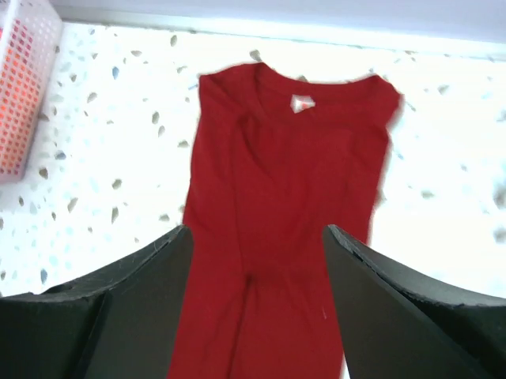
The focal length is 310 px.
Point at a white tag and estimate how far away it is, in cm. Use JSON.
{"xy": [301, 103], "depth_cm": 40.6}
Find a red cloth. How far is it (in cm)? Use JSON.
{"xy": [280, 174], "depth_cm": 39.8}
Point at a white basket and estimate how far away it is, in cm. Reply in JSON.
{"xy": [30, 24], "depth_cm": 42.1}
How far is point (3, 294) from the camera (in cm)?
47.4
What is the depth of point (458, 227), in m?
0.364
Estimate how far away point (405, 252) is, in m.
0.373
